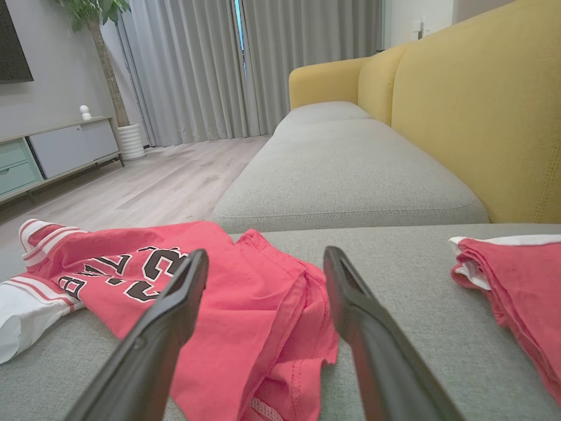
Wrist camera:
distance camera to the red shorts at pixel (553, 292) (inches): 8
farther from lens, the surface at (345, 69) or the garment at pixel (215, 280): surface at (345, 69)
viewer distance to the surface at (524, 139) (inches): 20
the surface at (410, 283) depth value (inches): 11
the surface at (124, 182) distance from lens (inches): 90
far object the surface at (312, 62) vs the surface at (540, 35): surface at (312, 62)
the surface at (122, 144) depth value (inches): 114
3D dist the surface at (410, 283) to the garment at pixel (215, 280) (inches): 7
